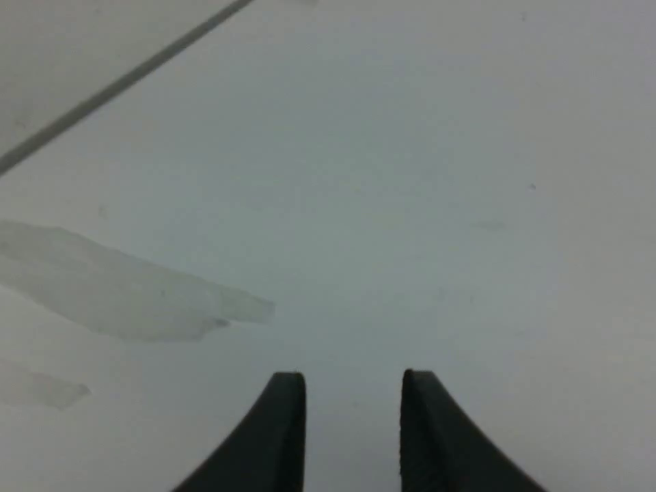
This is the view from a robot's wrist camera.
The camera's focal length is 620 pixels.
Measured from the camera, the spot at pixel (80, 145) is 37 centimetres away.
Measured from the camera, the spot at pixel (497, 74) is 47 centimetres away.
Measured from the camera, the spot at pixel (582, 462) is 24 centimetres away.
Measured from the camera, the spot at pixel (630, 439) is 25 centimetres away.
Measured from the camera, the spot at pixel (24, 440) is 23 centimetres away.
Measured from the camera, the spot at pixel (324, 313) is 28 centimetres away.
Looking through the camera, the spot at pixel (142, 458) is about 23 centimetres away.
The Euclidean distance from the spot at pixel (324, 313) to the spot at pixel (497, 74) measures 28 centimetres.
